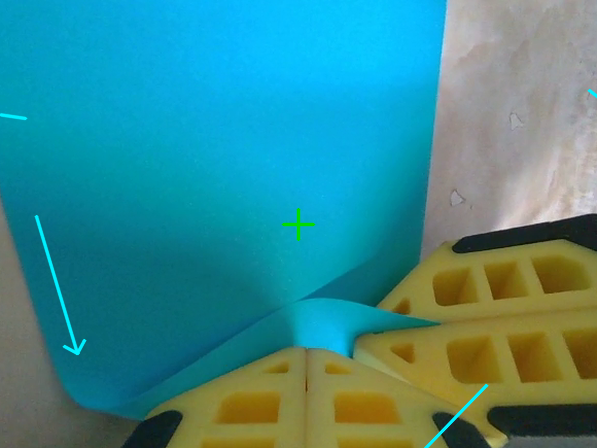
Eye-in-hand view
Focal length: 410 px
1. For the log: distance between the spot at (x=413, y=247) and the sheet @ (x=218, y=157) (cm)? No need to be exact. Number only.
7
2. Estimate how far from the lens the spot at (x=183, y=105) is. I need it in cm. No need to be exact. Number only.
6
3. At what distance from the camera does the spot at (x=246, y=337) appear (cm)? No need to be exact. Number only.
8
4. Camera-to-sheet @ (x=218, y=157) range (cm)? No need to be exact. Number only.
7
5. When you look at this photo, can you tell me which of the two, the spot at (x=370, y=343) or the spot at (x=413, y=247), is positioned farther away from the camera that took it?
spot at (x=413, y=247)
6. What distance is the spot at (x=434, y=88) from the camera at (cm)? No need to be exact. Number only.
11
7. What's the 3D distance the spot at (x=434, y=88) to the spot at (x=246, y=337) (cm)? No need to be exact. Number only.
8
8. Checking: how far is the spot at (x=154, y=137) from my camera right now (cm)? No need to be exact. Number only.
6
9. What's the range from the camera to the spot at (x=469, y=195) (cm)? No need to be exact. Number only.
15
